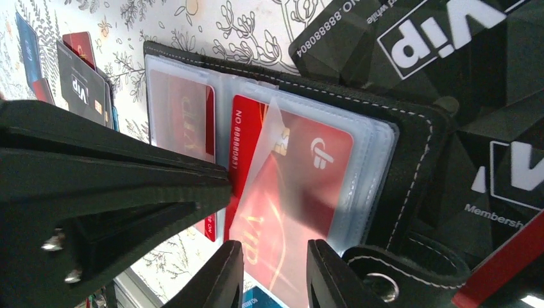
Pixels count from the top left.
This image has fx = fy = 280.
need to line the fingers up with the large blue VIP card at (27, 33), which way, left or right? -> Left.
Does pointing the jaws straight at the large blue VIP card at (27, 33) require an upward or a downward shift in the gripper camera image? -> Up.
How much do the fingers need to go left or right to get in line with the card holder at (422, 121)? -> Right: 41 mm.
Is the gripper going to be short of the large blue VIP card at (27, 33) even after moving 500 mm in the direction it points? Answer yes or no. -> No.
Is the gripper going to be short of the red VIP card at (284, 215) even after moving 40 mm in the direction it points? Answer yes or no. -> No.
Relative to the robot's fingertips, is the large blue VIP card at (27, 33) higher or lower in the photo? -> Higher.
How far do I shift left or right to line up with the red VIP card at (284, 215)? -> Right: 2 mm.
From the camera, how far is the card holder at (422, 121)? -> 78 mm.
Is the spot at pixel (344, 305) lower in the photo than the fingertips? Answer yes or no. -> Yes.
